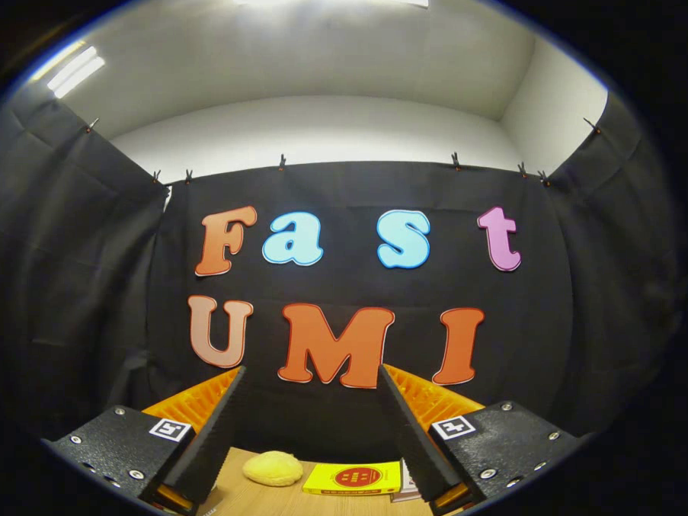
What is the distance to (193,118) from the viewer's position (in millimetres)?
1804

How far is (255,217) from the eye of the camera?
999 millimetres

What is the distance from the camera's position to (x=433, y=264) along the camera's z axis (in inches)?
32.09

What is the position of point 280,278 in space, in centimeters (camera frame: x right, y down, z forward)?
(-22.9, 8.5, 87.5)

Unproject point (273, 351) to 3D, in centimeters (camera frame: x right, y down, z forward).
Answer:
(-23.6, 37.3, 78.4)

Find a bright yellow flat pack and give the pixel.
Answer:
[352, 479]

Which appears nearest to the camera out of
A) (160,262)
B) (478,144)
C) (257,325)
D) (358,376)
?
(358,376)

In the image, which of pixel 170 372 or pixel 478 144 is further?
pixel 478 144

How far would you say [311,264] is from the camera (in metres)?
0.875

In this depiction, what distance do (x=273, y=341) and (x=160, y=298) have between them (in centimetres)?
62.0

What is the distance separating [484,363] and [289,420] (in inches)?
27.88

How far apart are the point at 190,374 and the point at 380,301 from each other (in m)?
0.857

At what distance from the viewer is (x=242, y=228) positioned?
98.7 centimetres

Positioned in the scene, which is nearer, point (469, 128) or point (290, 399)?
point (290, 399)

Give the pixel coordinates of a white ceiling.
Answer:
(308, 65)

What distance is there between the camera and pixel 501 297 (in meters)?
0.743

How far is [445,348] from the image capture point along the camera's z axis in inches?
28.05

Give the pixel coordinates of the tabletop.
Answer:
[255,504]

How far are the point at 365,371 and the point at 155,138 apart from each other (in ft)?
9.711

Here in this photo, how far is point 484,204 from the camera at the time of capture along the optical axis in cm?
87.5
